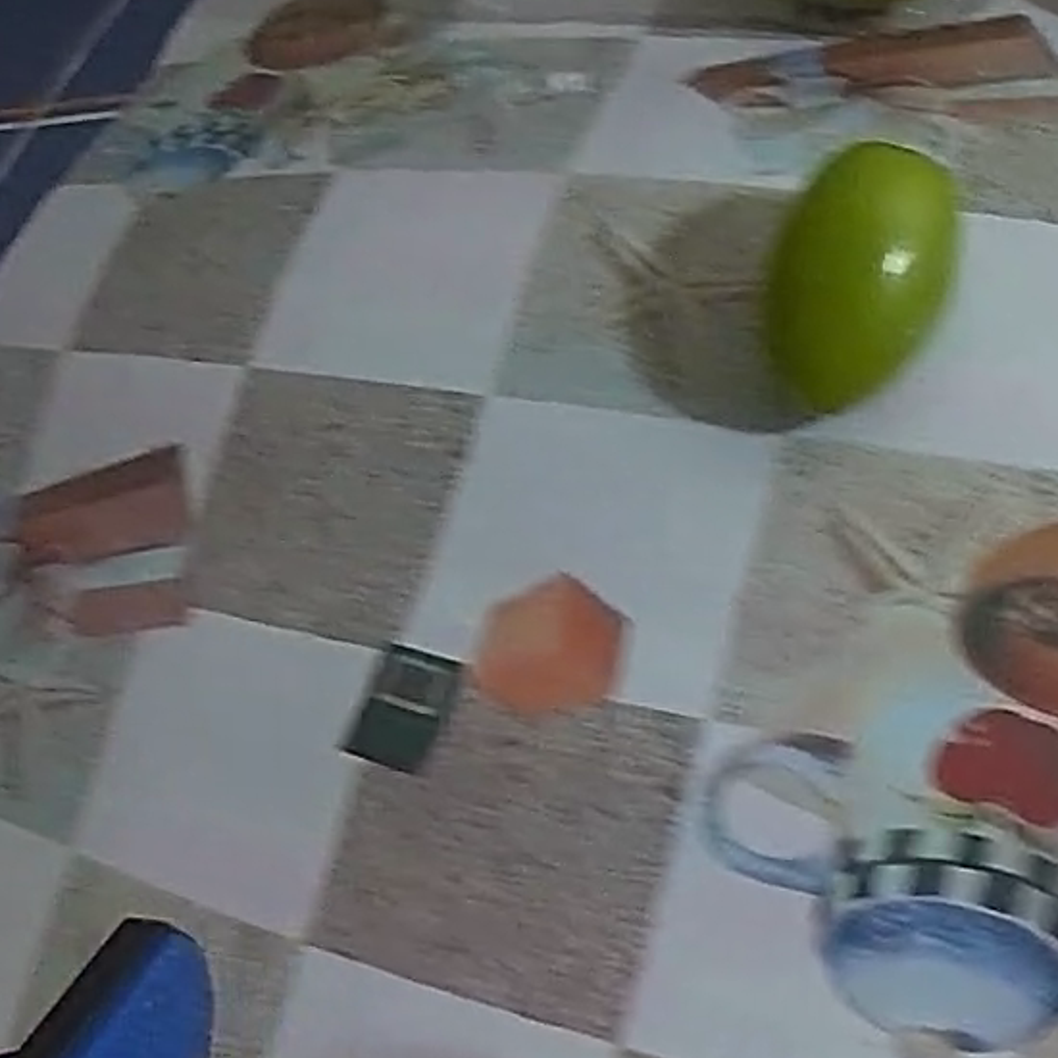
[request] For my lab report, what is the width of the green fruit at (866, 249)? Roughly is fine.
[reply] 3 centimetres
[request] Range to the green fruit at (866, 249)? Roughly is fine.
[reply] 21 centimetres
